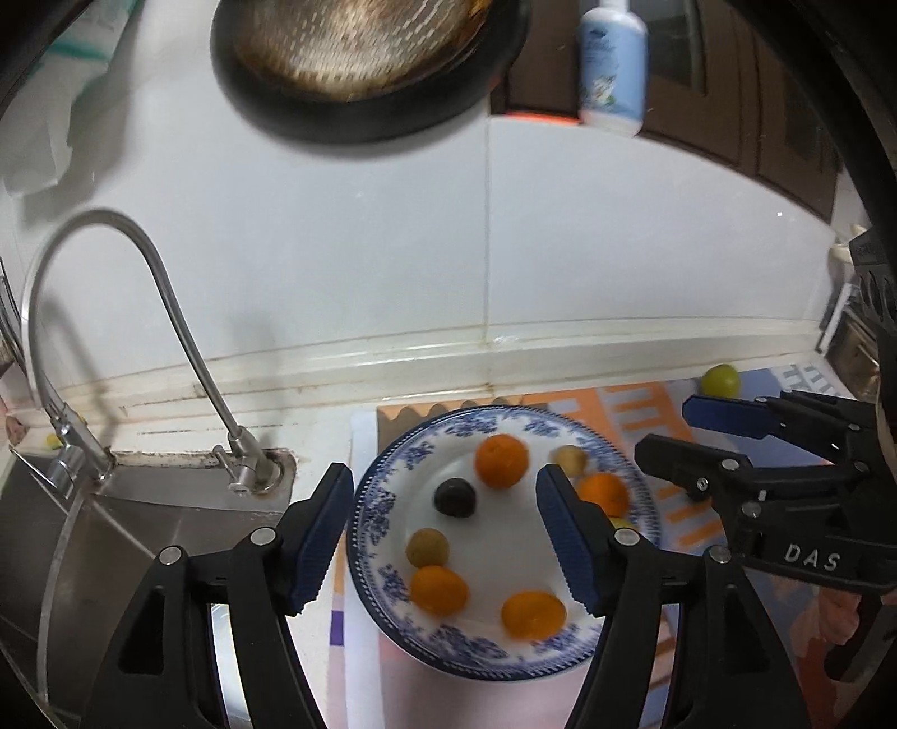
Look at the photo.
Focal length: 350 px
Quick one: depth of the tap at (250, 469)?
24.3 cm or so.

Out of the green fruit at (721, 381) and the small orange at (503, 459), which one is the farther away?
Farther: the green fruit

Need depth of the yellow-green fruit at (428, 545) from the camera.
19.3 cm.

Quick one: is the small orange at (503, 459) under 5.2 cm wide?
Yes

